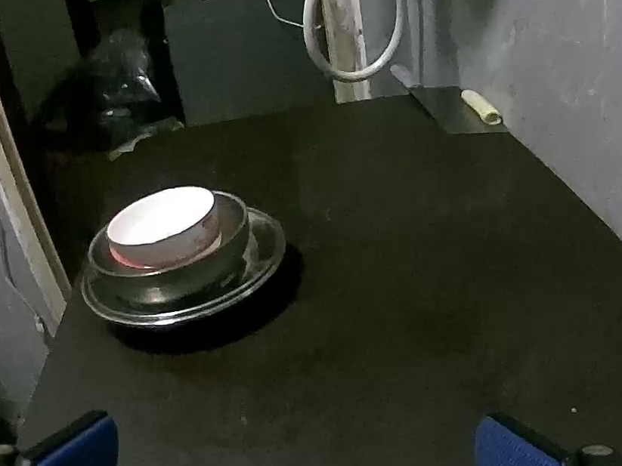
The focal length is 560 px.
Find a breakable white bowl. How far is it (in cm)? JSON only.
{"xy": [165, 229], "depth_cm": 39.6}
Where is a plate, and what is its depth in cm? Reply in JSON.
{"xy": [266, 242], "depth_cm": 43.7}
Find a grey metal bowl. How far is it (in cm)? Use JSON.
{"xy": [148, 286], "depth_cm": 39.1}
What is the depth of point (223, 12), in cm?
126.1
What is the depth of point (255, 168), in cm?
63.7
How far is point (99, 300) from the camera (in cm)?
40.3
